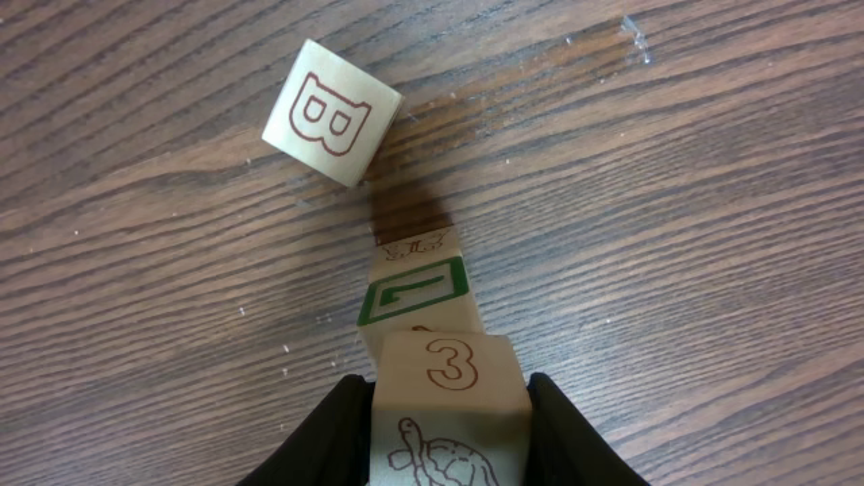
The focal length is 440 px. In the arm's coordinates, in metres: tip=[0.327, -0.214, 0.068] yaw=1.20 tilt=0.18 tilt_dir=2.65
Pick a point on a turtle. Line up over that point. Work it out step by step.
Turtle: at (448, 465)
Where the gripper would land: (429, 398)
Gap right in the image ≈ 0.003 m
Gap up in the image ≈ -0.003 m
Image right, in the arm's axes = (cos(yaw), sin(yaw)) = (cos(1.20), sin(1.20)) = (0.362, 0.932)
Image up, in the arm's axes = (-sin(yaw), cos(yaw)) = (-0.932, 0.362)
Move = gap right × image right + gap up × image up = 0.003 × (0.362, 0.932) + (-0.003) × (-0.932, 0.362) = (0.004, 0.002) m
Target = tip + move = (0.327, -0.214) + (0.004, 0.002) = (0.331, -0.212) m
Length of the move = √(0.004² + 0.002²) = 0.004 m
Already lined up (within 0.02 m)? 0.004 < 0.02, so yes
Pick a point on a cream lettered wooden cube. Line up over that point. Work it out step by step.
Cream lettered wooden cube: at (338, 105)
Where the gripper would land: (429, 398)
Gap right in the image ≈ -0.024 m
Gap up in the image ≈ 0.062 m
Image right, in the arm's axes = (cos(yaw), sin(yaw)) = (cos(1.20), sin(1.20)) = (0.362, 0.932)
Image up, in the arm's axes = (-sin(yaw), cos(yaw)) = (-0.932, 0.362)
Move = gap right × image right + gap up × image up = -0.024 × (0.362, 0.932) + 0.062 × (-0.932, 0.362) = (-0.066, 0.000) m
Target = tip + move = (0.327, -0.214) + (-0.066, 0.000) = (0.261, -0.214) m
Length of the move = √((-0.066)² + 0.000²) = 0.066 m
Already lined up (within 0.02 m)? 0.066 ≥ 0.02, so no
